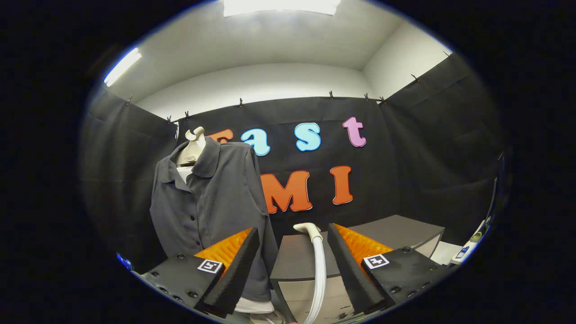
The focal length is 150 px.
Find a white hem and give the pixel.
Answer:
[254,306]

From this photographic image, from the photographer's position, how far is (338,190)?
1.048 meters

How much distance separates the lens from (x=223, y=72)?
61.13 inches

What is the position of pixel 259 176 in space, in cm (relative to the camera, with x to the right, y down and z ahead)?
(-8.7, 2.8, 40.1)

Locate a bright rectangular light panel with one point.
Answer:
(281, 6)

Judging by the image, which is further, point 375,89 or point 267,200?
point 375,89

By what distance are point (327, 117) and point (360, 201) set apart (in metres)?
0.817

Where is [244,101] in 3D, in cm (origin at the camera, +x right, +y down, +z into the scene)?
(-47.4, -77.5, 129.8)

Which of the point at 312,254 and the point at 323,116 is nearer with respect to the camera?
the point at 312,254

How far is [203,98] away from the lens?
1436 millimetres

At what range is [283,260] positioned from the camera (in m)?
0.362

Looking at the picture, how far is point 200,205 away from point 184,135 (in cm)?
117.4

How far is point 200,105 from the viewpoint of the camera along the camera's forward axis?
4.624 ft

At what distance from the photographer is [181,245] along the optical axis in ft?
1.037

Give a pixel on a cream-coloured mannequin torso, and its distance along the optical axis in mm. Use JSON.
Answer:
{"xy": [192, 146], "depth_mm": 417}

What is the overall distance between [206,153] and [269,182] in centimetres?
70.0

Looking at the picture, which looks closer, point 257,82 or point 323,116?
point 323,116

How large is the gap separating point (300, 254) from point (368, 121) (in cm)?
128.1

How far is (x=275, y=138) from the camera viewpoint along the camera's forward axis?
1095 millimetres

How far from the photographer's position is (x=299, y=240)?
50.3cm

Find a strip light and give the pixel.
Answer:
(122, 66)
